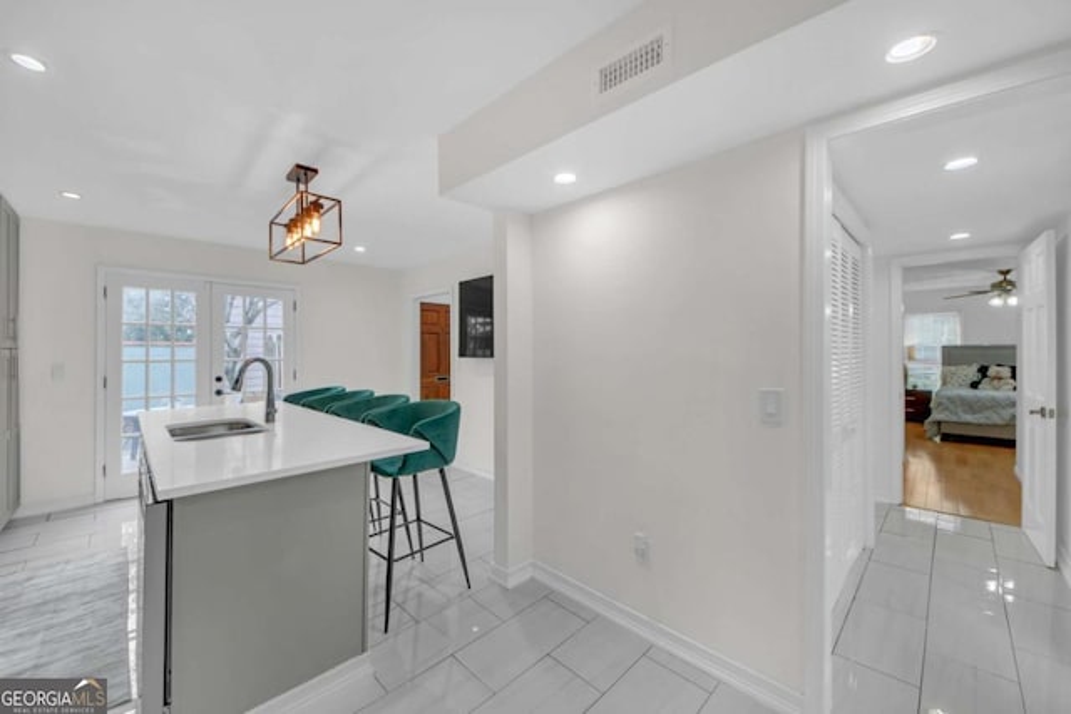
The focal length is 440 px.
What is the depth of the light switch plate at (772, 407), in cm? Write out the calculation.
Edge pixels: (770, 388), (770, 426)
Physical span ≈ 14.8 cm
Apparent span = 426 − 388 = 38 px
Distance = focal length × physical span ÷ apparent span = 440 × 14.8 ÷ 38 = 171.4 cm
